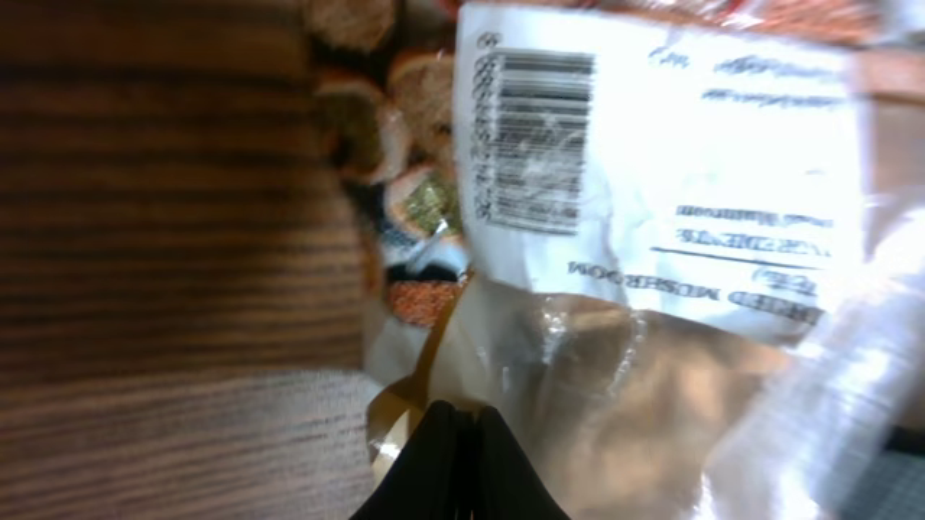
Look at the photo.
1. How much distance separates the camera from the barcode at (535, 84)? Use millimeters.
85 millimeters
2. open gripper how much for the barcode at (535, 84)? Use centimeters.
2 centimeters
